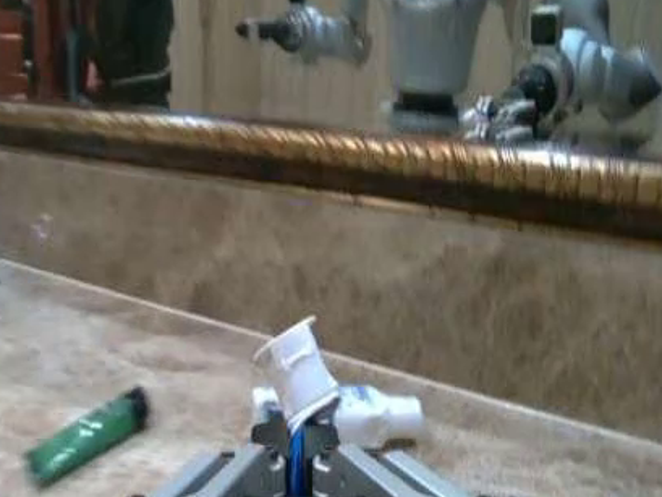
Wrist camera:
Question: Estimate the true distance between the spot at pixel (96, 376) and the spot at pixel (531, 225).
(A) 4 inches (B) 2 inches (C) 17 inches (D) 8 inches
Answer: C

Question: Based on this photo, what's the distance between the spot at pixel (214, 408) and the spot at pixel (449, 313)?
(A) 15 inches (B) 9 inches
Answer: B

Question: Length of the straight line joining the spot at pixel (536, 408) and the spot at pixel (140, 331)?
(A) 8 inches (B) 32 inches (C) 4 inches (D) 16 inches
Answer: D

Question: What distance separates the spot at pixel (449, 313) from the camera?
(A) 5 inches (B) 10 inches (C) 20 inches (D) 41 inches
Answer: C

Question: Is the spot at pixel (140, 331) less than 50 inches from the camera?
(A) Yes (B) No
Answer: A

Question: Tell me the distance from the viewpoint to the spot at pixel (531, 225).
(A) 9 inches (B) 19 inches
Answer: B

